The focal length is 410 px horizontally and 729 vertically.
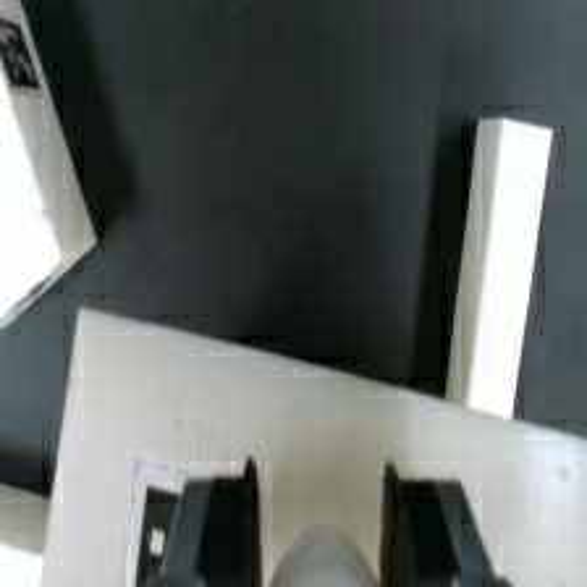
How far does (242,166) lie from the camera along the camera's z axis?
21.2 centimetres

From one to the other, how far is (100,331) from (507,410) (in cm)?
17.0

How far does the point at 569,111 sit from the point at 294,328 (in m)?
0.146

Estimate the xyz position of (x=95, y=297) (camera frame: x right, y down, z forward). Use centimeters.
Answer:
(-11.1, 0.3, 22.8)

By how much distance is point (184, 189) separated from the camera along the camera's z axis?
216 mm

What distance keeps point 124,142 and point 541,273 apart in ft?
0.705

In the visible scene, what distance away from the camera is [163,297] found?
0.224 metres

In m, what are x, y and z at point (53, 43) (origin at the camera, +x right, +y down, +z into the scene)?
(-0.125, -0.071, 0.213)

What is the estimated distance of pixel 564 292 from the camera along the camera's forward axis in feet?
0.680

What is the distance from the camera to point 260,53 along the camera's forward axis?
0.205 m

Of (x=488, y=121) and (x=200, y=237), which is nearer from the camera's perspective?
(x=488, y=121)

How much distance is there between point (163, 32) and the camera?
0.207 metres

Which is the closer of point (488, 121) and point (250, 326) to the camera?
point (488, 121)

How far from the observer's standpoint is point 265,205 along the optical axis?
0.214m

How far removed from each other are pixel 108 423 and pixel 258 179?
0.098 m

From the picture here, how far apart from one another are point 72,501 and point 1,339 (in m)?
0.125

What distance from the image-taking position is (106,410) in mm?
149

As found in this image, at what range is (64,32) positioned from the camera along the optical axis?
0.212 m

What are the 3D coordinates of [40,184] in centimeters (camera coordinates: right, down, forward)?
(-12.0, -2.7, 19.4)

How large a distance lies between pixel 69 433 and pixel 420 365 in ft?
0.530
